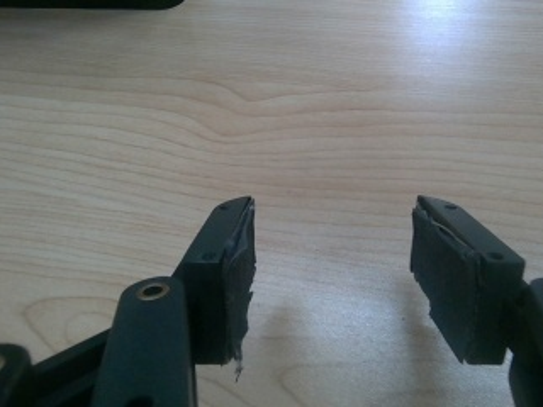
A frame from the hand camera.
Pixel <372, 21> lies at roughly 207 mm from the camera.
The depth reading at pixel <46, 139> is 199 mm.
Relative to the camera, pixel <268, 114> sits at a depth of 178 mm.
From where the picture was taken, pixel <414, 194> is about 138 mm away.
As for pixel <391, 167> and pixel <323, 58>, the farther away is pixel <323, 58>.
